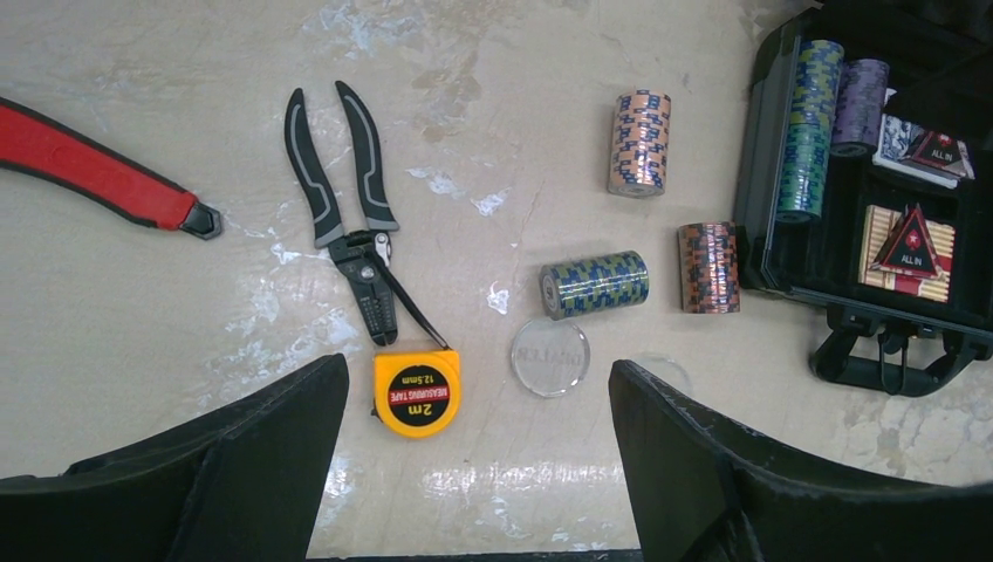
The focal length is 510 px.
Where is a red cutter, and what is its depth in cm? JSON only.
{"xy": [46, 151], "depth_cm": 28.4}
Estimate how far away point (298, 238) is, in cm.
33.4
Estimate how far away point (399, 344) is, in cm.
34.6
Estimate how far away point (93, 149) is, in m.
0.290
